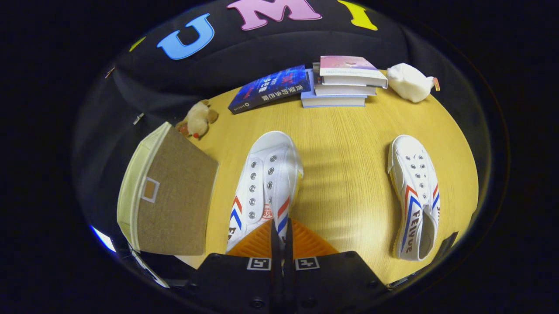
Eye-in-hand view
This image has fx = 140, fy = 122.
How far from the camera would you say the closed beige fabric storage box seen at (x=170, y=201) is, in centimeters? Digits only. 17.9
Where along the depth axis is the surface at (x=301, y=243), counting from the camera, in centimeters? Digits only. 9.4
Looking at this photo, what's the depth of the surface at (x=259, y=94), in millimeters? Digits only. 364
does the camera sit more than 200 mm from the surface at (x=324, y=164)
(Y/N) Y
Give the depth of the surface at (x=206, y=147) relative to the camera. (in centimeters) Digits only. 39.6
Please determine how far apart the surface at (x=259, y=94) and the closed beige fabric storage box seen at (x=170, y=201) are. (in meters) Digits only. 0.373
